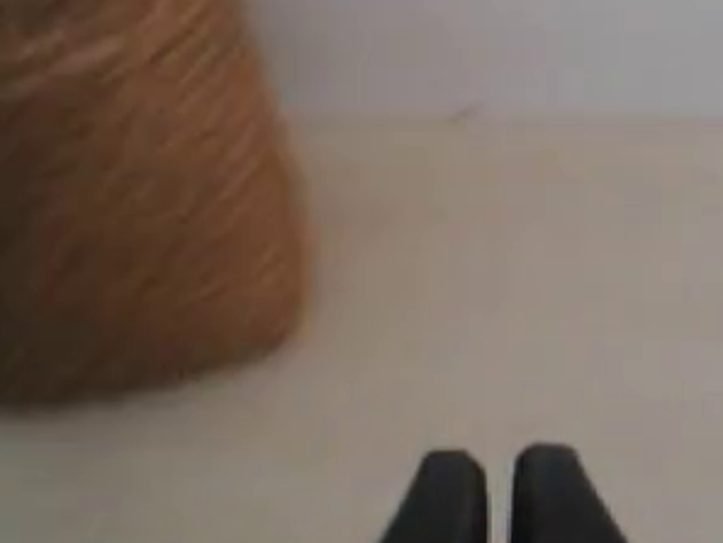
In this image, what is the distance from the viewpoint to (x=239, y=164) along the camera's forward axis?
0.53m

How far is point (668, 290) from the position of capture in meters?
0.57

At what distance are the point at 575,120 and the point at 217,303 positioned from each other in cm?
24.3

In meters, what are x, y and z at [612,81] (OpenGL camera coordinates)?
(0.138, 0.105, -0.648)

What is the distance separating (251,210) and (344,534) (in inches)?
5.77

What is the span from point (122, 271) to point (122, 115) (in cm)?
7.9

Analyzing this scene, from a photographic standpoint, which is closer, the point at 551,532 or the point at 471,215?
the point at 551,532

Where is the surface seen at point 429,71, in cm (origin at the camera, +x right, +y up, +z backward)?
(3.9, 11.4, -68.0)

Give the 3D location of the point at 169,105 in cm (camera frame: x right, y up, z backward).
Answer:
(-7.5, 6.6, -48.5)

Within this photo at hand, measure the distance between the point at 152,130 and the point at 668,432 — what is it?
0.809 feet

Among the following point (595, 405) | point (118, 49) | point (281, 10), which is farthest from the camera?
point (281, 10)

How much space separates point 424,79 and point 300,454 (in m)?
0.24

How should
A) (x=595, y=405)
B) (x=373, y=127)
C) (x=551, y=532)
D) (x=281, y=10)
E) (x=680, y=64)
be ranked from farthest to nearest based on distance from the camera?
(x=373, y=127), (x=281, y=10), (x=680, y=64), (x=595, y=405), (x=551, y=532)

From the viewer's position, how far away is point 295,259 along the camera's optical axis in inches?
22.76

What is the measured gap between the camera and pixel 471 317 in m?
0.58

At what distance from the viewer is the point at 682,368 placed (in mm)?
528

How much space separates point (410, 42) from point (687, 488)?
305 mm

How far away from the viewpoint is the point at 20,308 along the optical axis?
53.2cm

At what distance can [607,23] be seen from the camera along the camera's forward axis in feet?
2.03

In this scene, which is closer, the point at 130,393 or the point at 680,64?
the point at 130,393

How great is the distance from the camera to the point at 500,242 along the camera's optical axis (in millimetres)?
622

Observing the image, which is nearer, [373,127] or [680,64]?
[680,64]

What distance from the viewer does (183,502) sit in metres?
0.54
